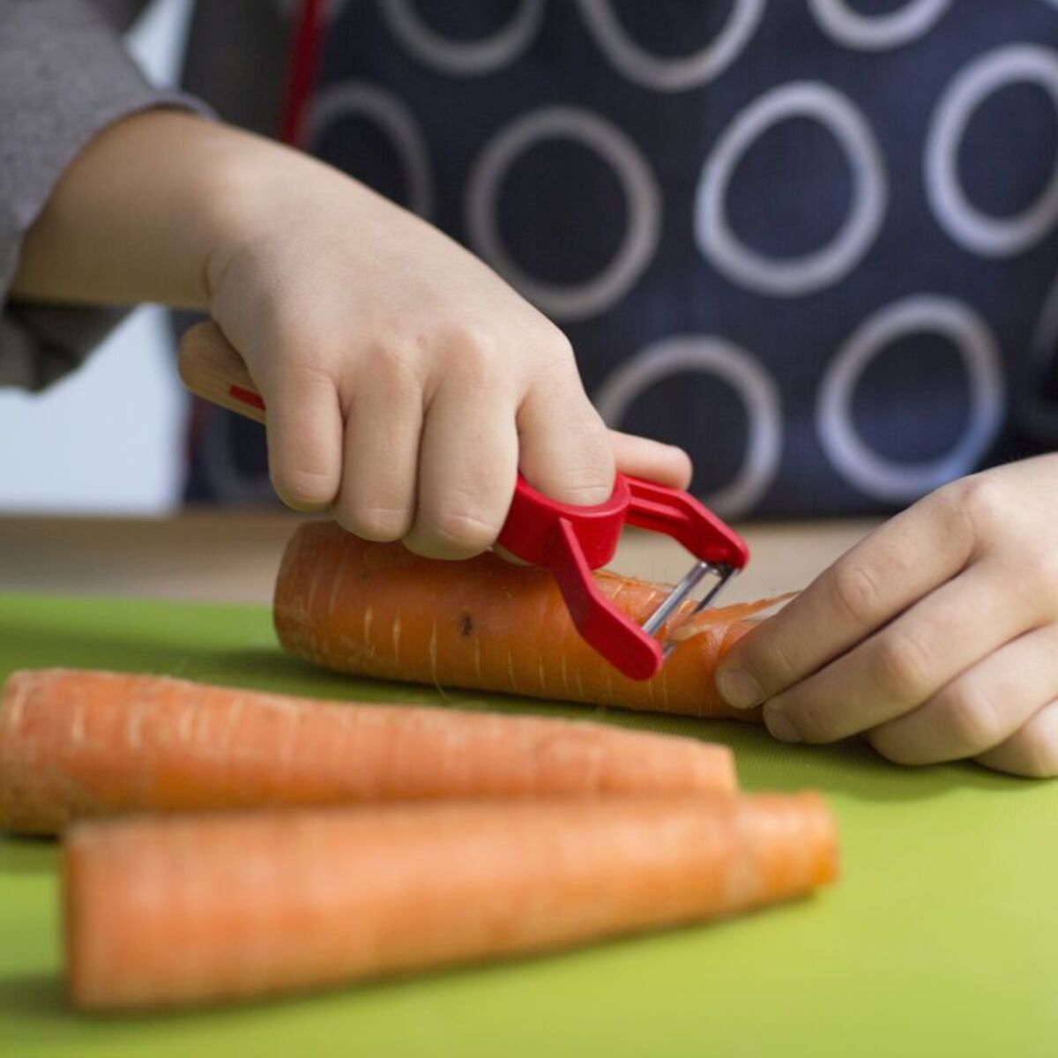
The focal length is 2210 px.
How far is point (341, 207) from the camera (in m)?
0.504
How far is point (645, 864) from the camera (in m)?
0.382
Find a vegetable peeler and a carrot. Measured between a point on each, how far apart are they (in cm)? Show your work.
Vegetable peeler: at (548, 527), depth ~ 45.7 cm
Carrot: at (407, 890), depth ~ 37.0 cm
Gap in the image plane ~ 6.5 cm
Depth gap = 45.7 - 37.0 = 8.7 cm
Distance = sqrt(gap in the image plane**2 + depth gap**2) = sqrt(6.5**2 + 8.7**2) = 10.9 cm
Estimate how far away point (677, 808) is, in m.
0.393
